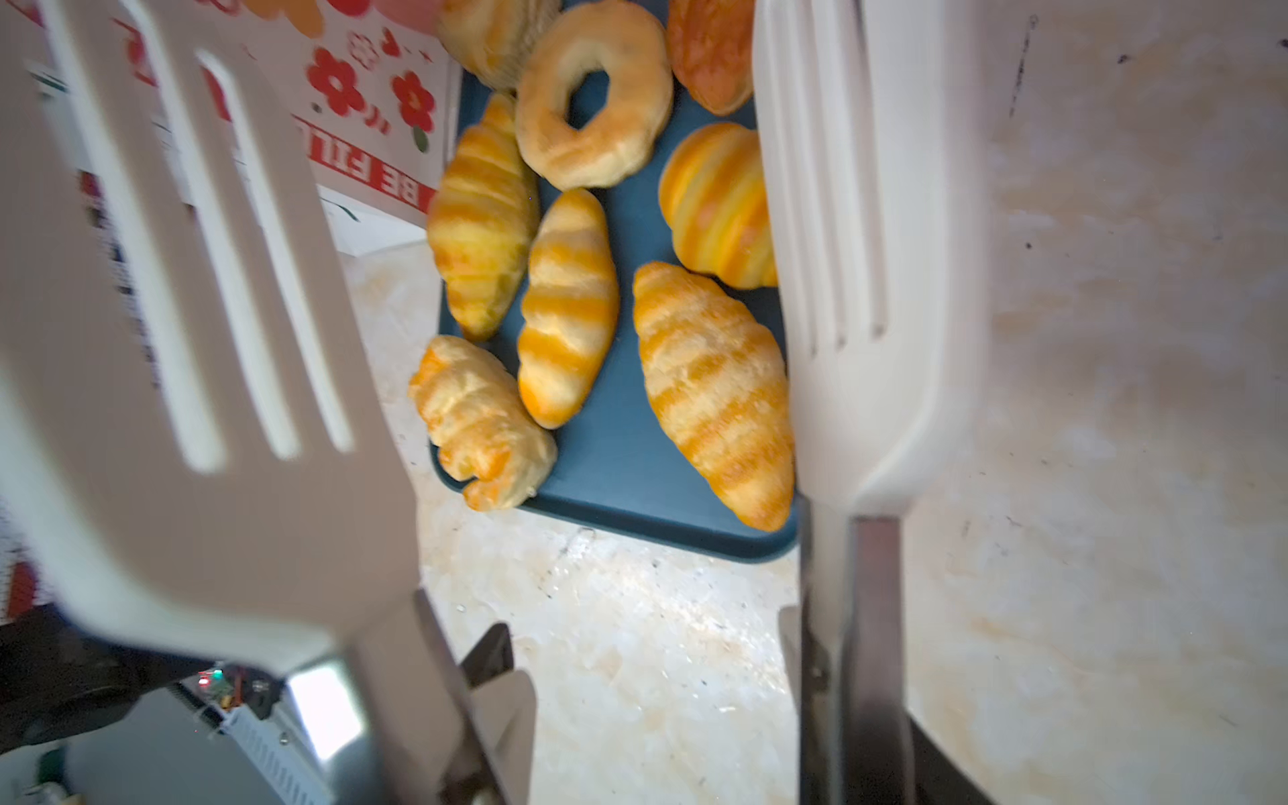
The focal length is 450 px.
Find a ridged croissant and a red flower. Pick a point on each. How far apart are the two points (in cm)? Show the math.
Ridged croissant: pixel (574, 300), depth ~ 25.3 cm
Red flower: pixel (333, 76), depth ~ 28.3 cm
Offset across the image ~ 20.9 cm
Depth offset = 28.3 - 25.3 = 3.0 cm
Straight-line distance = sqrt(offset across the image**2 + depth offset**2) = sqrt(20.9**2 + 3.0**2) = 21.1 cm
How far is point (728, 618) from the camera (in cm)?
24.7
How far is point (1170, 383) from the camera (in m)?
0.178
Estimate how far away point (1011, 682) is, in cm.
19.4
